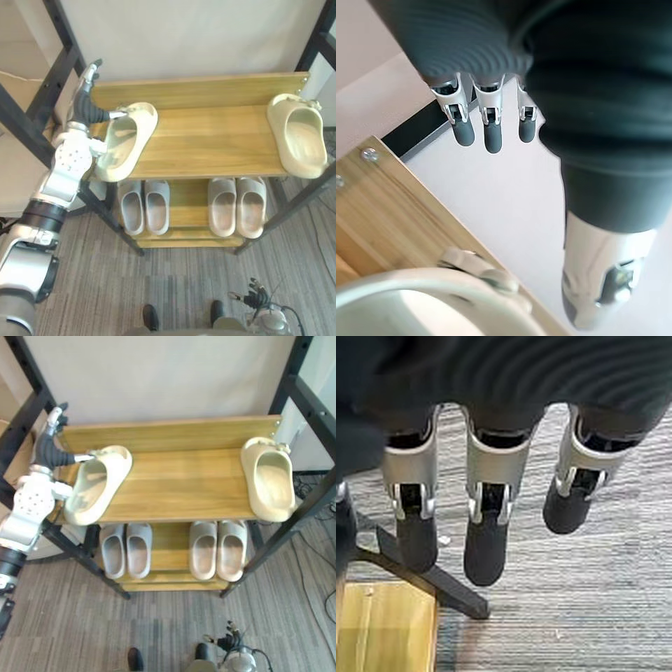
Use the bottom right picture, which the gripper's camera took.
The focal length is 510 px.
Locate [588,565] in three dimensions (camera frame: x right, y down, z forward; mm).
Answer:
(97, 72, 594)

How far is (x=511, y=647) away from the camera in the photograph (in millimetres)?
585

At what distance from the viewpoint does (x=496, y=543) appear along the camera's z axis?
0.169 m

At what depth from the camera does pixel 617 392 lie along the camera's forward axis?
7.9 cm

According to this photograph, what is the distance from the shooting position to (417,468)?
12.5cm

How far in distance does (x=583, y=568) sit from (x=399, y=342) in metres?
0.557

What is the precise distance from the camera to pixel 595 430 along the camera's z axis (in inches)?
4.39

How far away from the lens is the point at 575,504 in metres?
0.159

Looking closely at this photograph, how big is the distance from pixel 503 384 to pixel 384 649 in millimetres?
497

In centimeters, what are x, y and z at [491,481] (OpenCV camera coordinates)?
(-0.4, -0.6, 14.1)

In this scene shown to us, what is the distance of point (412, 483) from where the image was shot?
0.132 m

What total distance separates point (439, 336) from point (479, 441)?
6.6 centimetres

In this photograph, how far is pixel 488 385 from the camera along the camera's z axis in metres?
0.072

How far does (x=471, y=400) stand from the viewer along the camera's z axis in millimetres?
75

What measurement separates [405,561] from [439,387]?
10.1 centimetres

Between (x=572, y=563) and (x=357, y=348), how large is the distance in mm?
568

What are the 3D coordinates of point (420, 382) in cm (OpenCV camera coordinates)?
(-1.2, -1.6, 7.1)
